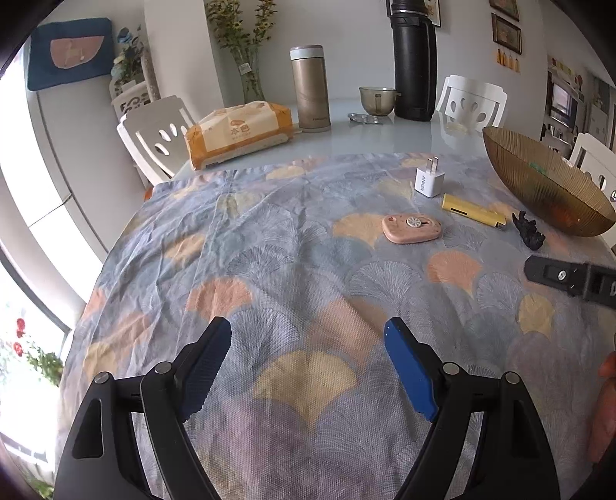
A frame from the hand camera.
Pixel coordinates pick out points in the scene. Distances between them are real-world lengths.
Prompt: I'd like to know the distance between the spot at pixel (441,238) and the spot at pixel (266,73). Use a full sentence.
Response: The direct distance between the spot at pixel (441,238) and the spot at pixel (266,73) works out to 939mm.

Prompt: The spot at pixel (266,73) or the spot at pixel (407,378), which one's closer? Use a full sentence.
Response: Out of the spot at pixel (407,378) and the spot at pixel (266,73), closest to the camera is the spot at pixel (407,378).

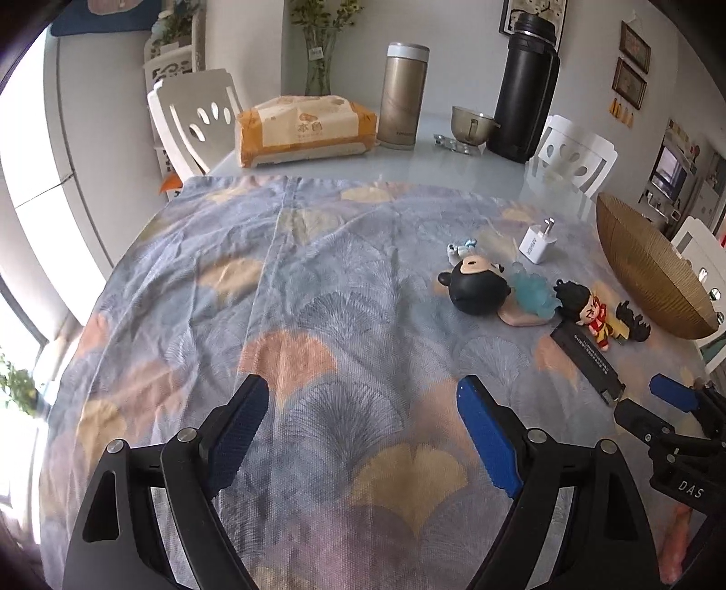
Prompt: I'd like to know the distance between the spot at pixel (173,180) and the spot at pixel (212,238). Use a full sentence.
Response: The direct distance between the spot at pixel (173,180) and the spot at pixel (212,238) works out to 868mm.

Prompt: The spot at pixel (383,205) or the spot at pixel (212,238), which one's closer? Use a full sentence.
Response: Out of the spot at pixel (212,238) and the spot at pixel (383,205), closest to the camera is the spot at pixel (212,238).

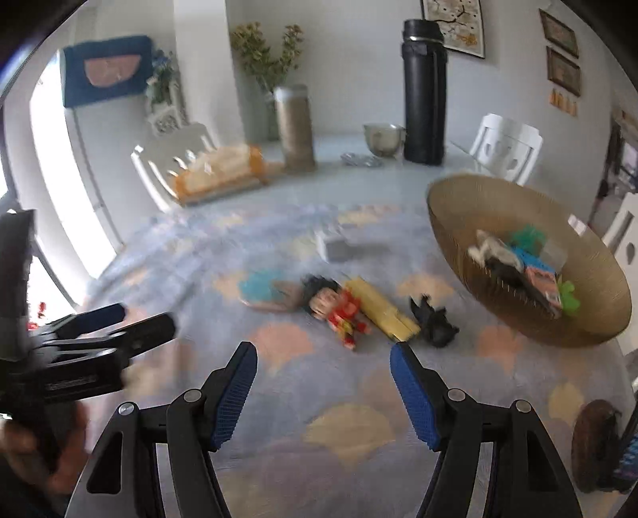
Prompt: I'd like to know the distance between the spot at pixel (310,394) and the spot at pixel (413,460). Use a full sentence.
Response: The direct distance between the spot at pixel (310,394) and the spot at pixel (413,460) works out to 86mm.

Prompt: The spot at pixel (474,203) or the spot at pixel (361,110), which one's closer? Use a full sentence.
Response: Out of the spot at pixel (361,110) and the spot at pixel (474,203), closest to the camera is the spot at pixel (474,203).

